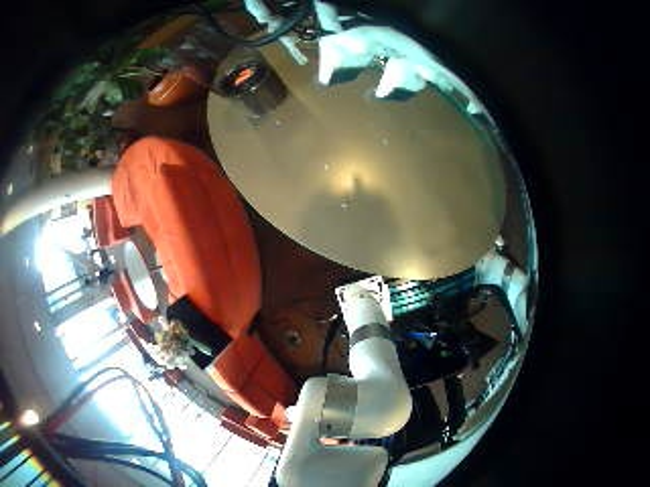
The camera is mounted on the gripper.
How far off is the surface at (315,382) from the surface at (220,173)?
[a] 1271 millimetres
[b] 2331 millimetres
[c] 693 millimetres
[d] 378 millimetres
[a] 1271 millimetres
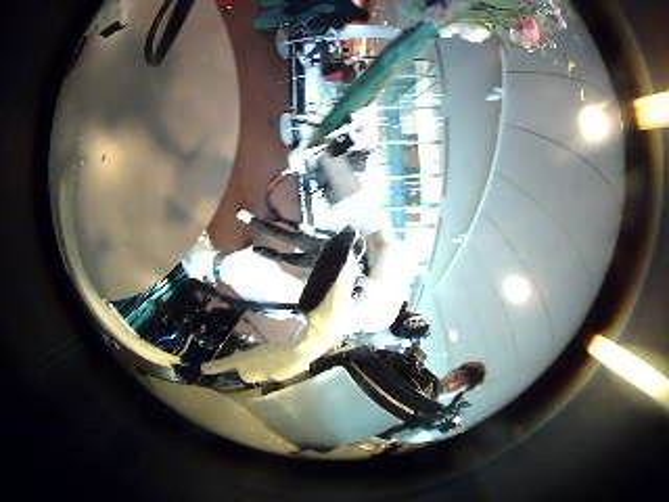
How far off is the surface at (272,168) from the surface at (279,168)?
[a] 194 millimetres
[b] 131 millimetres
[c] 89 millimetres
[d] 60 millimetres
[a] 194 millimetres
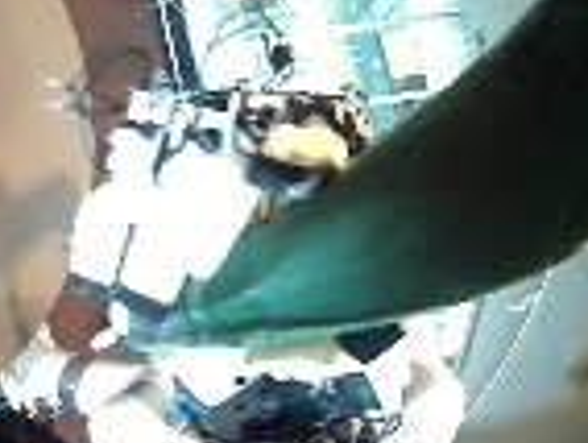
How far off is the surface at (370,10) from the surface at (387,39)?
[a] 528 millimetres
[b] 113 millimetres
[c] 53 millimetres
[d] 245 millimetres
[a] 528 millimetres
